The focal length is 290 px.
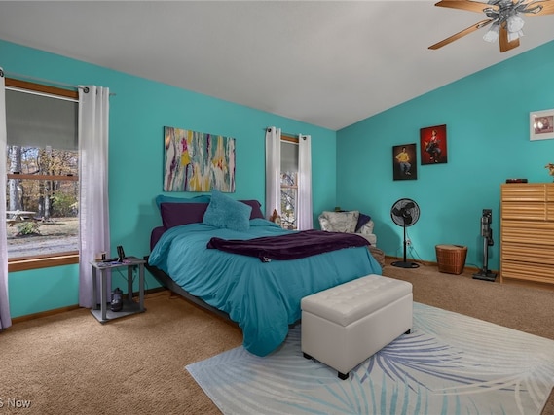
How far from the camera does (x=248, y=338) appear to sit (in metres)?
1.94

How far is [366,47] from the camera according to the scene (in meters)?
3.34

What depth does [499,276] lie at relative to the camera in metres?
3.85

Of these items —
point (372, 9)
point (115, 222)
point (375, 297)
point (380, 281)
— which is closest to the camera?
point (375, 297)

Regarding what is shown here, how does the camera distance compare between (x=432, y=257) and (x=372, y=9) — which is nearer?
(x=372, y=9)

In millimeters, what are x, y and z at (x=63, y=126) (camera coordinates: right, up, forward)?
(-2116, 804, 3018)

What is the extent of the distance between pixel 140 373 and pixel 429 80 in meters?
4.96

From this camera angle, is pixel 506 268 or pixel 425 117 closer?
pixel 506 268

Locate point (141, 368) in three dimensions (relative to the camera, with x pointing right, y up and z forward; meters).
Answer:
(-0.86, -1.04, 1.92)

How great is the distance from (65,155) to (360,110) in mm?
4341

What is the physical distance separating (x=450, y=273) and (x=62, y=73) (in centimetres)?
529

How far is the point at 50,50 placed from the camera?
9.35 feet

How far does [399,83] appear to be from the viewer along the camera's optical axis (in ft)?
14.2

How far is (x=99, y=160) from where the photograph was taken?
120 inches

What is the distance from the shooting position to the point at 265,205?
4.71 metres

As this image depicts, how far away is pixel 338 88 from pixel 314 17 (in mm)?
1616

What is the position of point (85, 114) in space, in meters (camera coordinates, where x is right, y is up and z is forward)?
(-1.90, 0.93, 3.01)

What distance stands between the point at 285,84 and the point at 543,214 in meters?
3.57

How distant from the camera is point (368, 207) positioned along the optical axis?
5513 millimetres

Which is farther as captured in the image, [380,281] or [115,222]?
[115,222]

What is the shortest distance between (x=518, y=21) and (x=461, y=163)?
2.56 meters

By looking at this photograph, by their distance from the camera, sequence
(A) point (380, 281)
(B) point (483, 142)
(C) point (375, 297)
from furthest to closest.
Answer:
(B) point (483, 142) → (A) point (380, 281) → (C) point (375, 297)

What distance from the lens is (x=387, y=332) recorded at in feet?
6.63
